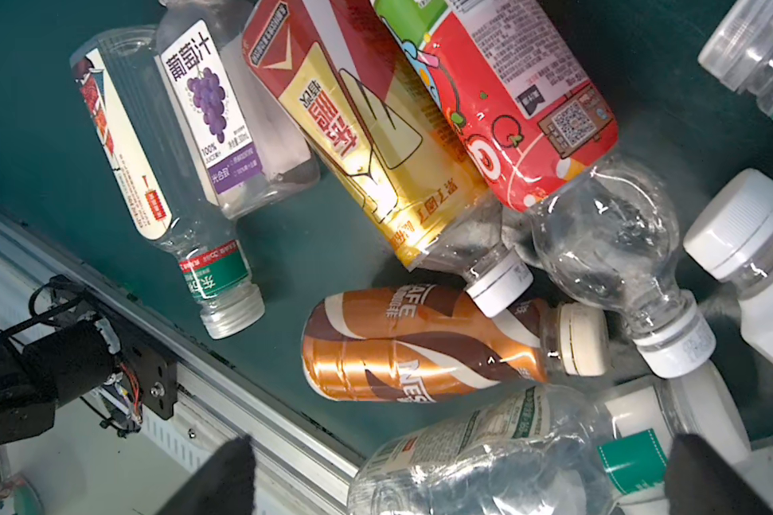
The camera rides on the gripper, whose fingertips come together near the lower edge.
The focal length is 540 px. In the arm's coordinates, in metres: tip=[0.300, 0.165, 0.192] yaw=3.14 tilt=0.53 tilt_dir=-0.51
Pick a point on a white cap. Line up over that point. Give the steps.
White cap: at (753, 205)
Going straight down, the gripper lands at: (608, 241)
Offset right in the picture ≈ 0.050 m
Offset up in the picture ≈ 0.020 m
Picture right, in the arm's axes = (cos(yaw), sin(yaw)) = (cos(3.14), sin(3.14)) = (-1.000, 0.002)
Picture up, in the arm's axes = (-sin(yaw), cos(yaw)) = (-0.002, -1.000)
Move = offset right * picture right + offset up * picture up = 0.050 * (-1.000, 0.002) + 0.020 * (-0.002, -1.000) = (-0.050, -0.020) m
Target = tip + move = (0.300, 0.165) + (-0.050, -0.020) = (0.250, 0.145) m
Length of the move = sqrt((-0.050)^2 + (-0.020)^2) = 0.054 m
Lined up before the move (within 0.02 m)? 0.054 >= 0.02, so no
